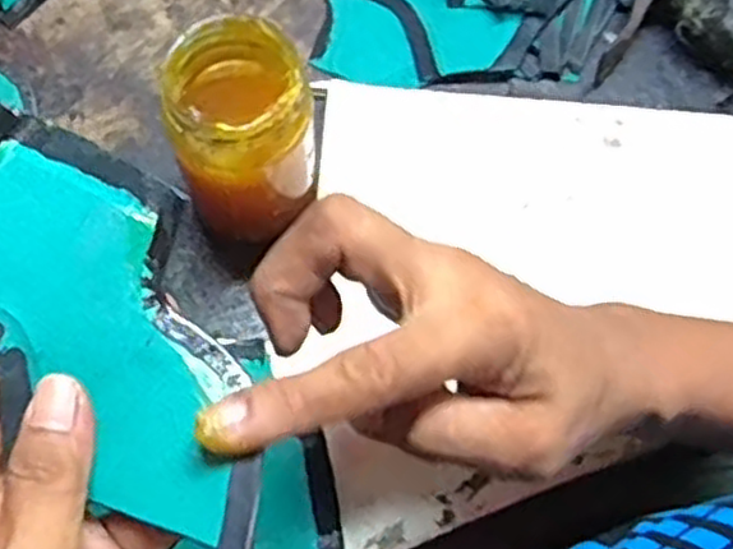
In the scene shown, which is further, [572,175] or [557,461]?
[572,175]

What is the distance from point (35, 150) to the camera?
249 millimetres

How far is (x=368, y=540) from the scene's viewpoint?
1.188 feet

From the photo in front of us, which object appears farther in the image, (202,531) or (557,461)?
(557,461)

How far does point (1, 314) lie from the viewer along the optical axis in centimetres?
24.1

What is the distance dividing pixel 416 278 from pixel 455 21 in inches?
9.72

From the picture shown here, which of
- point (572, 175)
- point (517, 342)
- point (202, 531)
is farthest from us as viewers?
point (572, 175)

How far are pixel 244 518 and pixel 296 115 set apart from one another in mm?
172

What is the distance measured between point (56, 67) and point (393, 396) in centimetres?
31.0

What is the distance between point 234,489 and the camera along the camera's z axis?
0.753ft

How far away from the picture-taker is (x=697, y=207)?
42.5cm

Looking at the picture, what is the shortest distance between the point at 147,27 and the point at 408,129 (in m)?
0.153

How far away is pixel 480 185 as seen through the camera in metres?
0.438

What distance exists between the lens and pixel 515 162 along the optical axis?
0.435 meters

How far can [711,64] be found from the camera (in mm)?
465

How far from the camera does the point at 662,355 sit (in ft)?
1.014

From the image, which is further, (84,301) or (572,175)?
(572,175)

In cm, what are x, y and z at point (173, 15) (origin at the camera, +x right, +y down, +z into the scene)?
(-10.4, -13.9, 47.1)

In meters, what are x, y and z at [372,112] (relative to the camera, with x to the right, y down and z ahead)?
(0.002, -0.079, 0.437)

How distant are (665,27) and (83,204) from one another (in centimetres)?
34.1

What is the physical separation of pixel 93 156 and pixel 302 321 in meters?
0.077

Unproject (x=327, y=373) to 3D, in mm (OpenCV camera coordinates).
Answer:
(-11, 26, 235)

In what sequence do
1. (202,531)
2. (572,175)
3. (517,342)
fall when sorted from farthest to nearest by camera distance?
1. (572,175)
2. (517,342)
3. (202,531)
